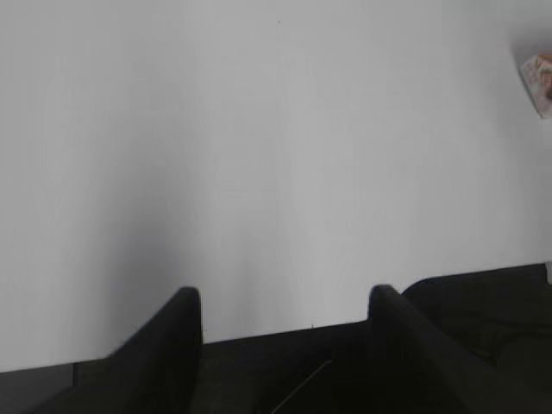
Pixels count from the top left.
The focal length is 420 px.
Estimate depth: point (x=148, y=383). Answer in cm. From the lens, point (x=148, y=383) is about 7.7 cm away.
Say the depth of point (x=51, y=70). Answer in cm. Measured from the camera, point (x=51, y=70) is 36.1 cm away.
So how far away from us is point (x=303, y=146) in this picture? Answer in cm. Point (x=303, y=146) sits 35.2 cm from the camera.
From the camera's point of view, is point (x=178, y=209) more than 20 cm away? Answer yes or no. Yes.
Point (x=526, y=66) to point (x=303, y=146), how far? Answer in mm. The direct distance between point (x=526, y=66) and point (x=303, y=146) works out to 211 mm.
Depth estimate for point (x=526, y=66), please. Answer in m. From the viewpoint of this photo, point (x=526, y=66) is 0.375 m away.
